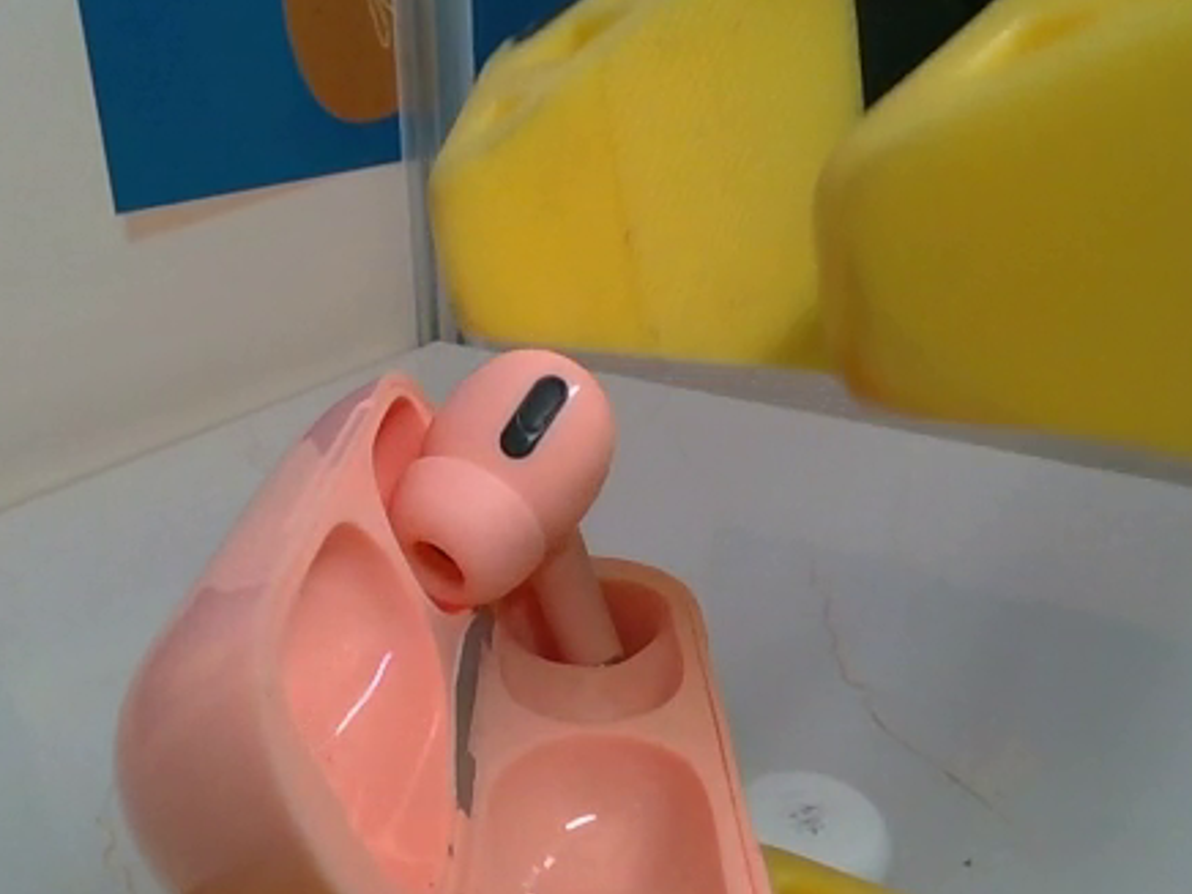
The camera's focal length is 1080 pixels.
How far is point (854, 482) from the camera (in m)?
0.578
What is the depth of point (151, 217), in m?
0.626
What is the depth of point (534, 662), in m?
0.083
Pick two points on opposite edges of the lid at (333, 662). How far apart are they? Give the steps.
Physical span ≈ 1.9 cm
Edge pixels: (149, 655), (452, 667)
Span in pixels = √((452 − 149)² + (667 − 655)²) = 303 px
